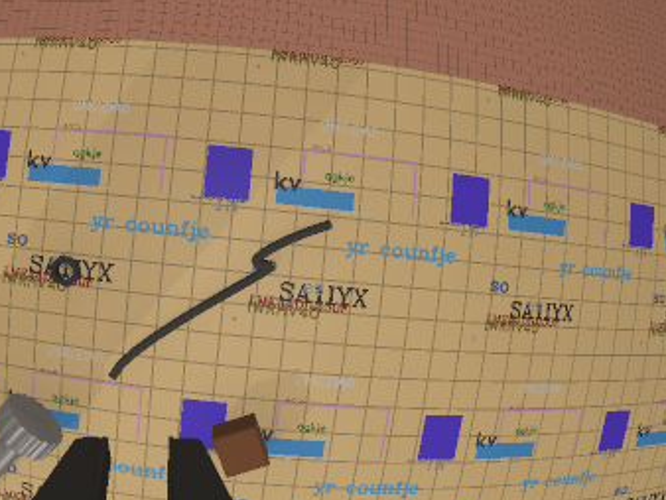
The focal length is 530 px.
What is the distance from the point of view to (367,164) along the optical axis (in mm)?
373

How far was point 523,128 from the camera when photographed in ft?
1.303

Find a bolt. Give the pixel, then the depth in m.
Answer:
(20, 434), 0.284 m

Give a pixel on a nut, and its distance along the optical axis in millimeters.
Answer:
(58,276), 326 millimeters

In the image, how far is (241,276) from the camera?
1.170ft

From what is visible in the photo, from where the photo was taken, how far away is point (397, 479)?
1.246ft

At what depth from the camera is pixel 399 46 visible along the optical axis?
1.343m

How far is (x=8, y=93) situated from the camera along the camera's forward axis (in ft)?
1.060

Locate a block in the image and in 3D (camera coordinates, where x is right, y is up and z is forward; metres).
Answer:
(241, 445), at (-0.056, -0.128, 0.327)
